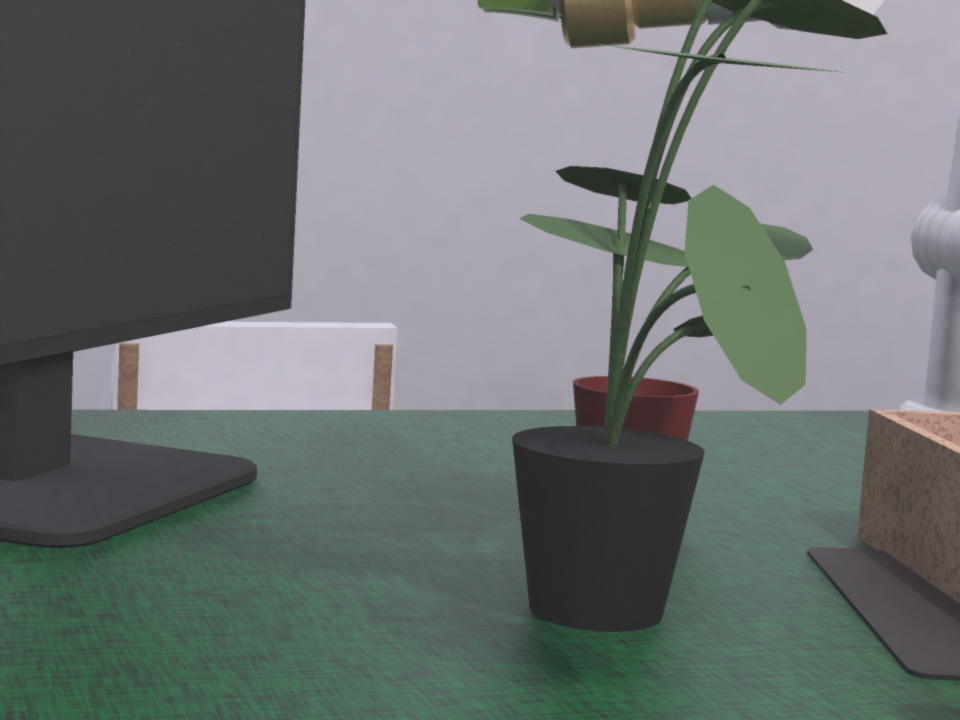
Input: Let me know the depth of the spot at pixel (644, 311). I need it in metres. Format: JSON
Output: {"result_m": 3.962}
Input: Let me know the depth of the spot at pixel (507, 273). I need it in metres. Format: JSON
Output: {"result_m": 3.816}
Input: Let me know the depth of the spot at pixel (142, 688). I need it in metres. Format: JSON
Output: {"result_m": 0.684}
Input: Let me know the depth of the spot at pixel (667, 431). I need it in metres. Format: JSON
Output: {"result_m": 1.007}
